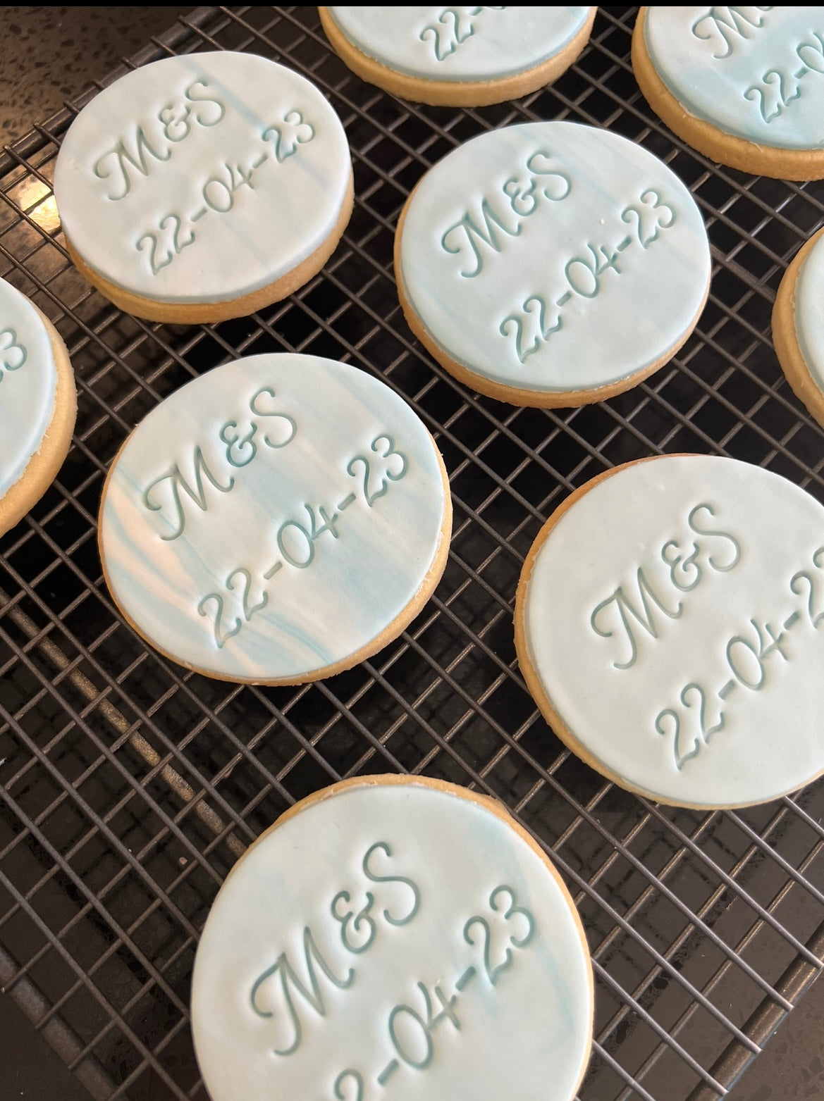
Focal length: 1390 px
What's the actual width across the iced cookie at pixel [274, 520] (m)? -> 0.064 m
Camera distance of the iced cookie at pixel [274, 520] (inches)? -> 9.8 in
